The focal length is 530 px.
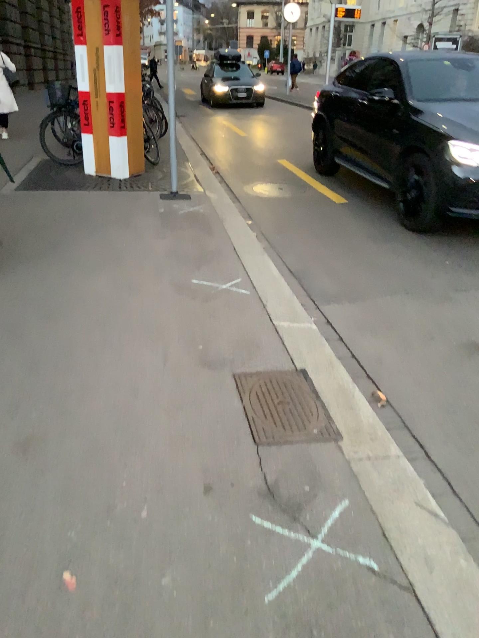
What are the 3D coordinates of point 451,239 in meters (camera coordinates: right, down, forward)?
(1.96, -0.67, 4.87)

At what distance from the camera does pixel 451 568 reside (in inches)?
63.7

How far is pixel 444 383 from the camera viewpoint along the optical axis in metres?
2.70

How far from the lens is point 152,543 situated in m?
1.63

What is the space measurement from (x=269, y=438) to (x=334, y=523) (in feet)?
1.55

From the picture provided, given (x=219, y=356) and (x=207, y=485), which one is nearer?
(x=207, y=485)

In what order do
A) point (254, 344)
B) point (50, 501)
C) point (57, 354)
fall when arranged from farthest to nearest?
point (254, 344)
point (57, 354)
point (50, 501)

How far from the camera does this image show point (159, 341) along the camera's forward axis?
2.81 metres

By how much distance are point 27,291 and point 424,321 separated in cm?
252

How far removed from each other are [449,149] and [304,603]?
4.31 m

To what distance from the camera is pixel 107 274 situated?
3627mm

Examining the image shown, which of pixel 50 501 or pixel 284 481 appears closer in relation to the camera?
pixel 50 501

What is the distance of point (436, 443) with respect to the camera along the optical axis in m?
2.28

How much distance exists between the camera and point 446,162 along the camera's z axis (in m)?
4.74

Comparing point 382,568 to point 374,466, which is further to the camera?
point 374,466

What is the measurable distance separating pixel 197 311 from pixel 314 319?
29.8 inches

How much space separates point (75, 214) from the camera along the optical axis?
16.2 feet

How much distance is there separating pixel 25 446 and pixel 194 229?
118 inches

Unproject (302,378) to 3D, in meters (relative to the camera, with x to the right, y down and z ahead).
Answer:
(0.31, 0.32, 2.56)

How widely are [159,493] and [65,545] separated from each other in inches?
13.6

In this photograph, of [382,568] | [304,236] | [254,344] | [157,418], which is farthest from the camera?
[304,236]

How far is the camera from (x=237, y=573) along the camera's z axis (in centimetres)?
155

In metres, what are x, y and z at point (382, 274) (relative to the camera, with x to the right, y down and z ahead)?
(1.11, -0.29, 4.11)
